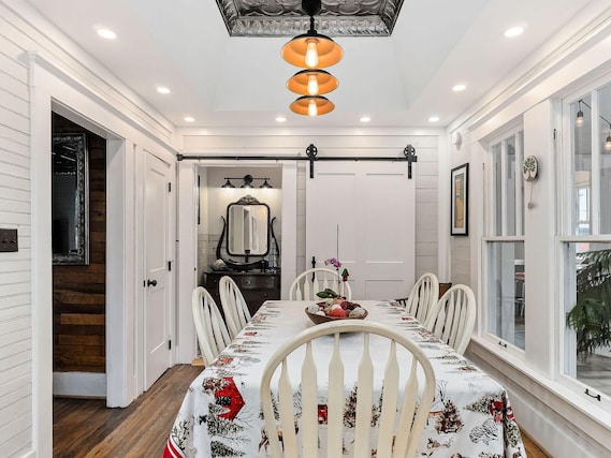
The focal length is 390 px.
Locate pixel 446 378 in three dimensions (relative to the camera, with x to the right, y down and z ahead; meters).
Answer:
(0.50, 0.53, 1.38)

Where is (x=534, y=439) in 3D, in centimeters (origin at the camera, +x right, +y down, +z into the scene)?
(138, 127, 234)

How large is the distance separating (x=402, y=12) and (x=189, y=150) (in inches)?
98.1

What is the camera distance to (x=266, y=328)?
219 cm

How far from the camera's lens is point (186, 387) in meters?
3.36

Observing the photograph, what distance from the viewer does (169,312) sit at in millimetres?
3845

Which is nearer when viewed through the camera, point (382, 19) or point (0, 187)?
point (0, 187)

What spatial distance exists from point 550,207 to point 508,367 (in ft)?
3.74

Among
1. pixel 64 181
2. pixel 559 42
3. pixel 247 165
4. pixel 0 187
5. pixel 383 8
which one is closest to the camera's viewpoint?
pixel 0 187

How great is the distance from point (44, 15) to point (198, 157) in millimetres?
2031

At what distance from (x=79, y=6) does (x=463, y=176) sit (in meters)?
3.05

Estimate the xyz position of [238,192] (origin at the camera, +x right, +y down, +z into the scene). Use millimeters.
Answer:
(-859, -472, 5031)

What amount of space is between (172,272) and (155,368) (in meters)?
0.91

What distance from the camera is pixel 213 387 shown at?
1.38m

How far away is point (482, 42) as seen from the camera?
2253 millimetres

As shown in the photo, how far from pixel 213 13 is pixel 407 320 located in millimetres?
2254

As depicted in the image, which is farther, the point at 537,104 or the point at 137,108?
the point at 137,108

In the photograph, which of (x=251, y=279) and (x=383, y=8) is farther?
(x=251, y=279)

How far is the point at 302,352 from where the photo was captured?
1694mm

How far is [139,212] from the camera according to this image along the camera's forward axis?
315 centimetres

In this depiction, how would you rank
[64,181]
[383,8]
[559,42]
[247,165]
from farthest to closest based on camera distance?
[247,165], [64,181], [383,8], [559,42]

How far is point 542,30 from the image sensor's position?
2107 millimetres

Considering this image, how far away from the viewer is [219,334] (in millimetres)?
2135
